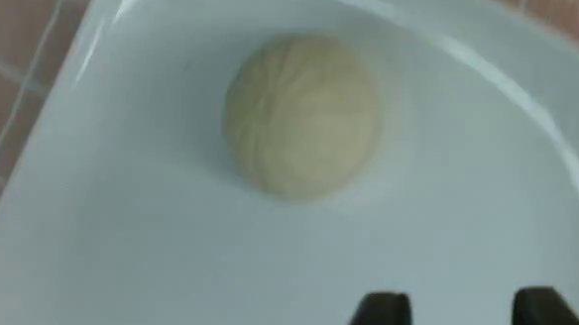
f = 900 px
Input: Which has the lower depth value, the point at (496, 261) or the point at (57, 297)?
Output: The point at (496, 261).
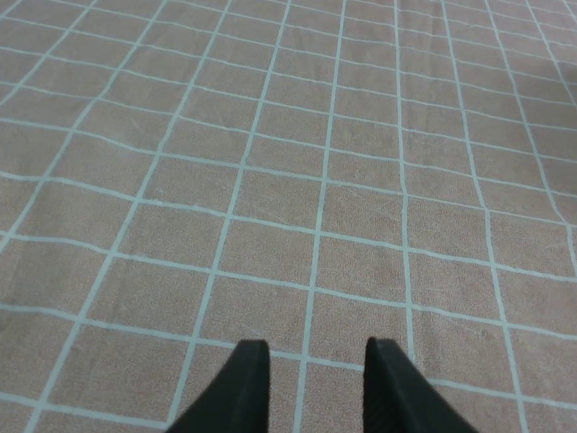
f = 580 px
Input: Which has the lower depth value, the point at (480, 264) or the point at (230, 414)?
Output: The point at (230, 414).
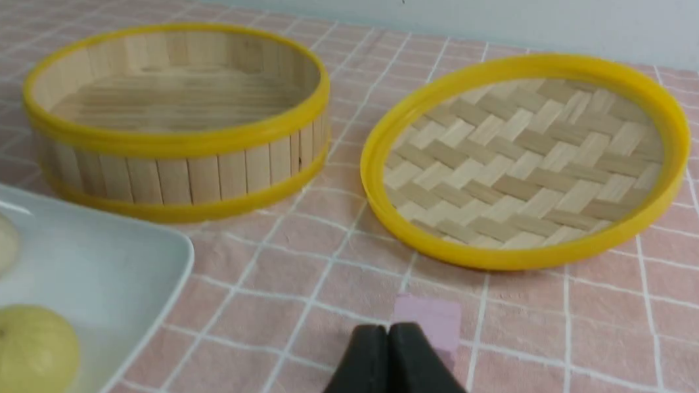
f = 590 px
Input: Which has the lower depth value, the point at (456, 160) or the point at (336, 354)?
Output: The point at (336, 354).
